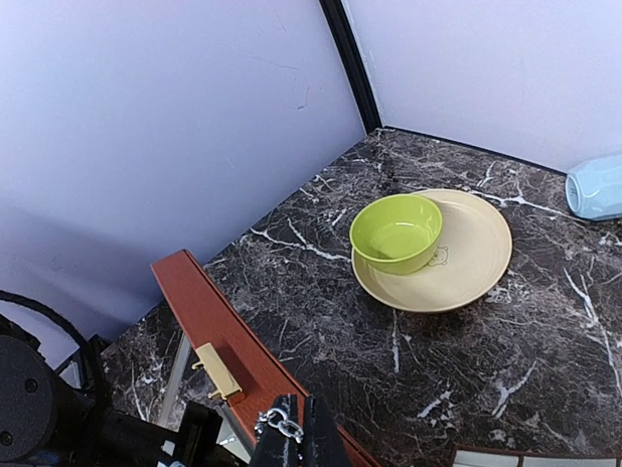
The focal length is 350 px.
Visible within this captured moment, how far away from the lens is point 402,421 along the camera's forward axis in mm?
288

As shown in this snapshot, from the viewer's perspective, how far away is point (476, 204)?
1.374 ft

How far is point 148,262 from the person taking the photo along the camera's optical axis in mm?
555

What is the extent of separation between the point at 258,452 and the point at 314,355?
0.324 metres

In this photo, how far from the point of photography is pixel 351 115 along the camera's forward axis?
28.38 inches

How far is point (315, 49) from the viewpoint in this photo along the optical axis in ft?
1.995

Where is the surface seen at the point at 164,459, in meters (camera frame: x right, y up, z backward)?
(-0.069, -0.108, -0.130)

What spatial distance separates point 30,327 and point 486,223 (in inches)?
28.80

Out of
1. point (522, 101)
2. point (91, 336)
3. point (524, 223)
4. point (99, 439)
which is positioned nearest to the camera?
point (99, 439)

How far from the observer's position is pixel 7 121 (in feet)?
1.101

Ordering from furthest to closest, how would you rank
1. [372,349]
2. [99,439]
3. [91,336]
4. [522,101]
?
[91,336]
[522,101]
[372,349]
[99,439]

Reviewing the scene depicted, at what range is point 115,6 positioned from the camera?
37.2cm

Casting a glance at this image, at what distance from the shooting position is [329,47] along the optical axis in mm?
626

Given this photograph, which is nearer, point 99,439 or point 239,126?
point 99,439

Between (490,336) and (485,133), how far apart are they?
1.229 feet

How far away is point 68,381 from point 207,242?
1.216 feet

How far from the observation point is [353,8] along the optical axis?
55.8 cm

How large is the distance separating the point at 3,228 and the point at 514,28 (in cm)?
79.9

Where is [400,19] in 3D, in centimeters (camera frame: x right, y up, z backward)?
(15.7, 36.8, -50.5)

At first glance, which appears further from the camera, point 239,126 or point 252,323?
point 239,126

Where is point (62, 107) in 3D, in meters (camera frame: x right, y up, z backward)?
(-0.355, 0.183, -0.384)

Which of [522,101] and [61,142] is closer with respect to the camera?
[61,142]

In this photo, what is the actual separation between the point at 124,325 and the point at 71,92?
0.415 meters
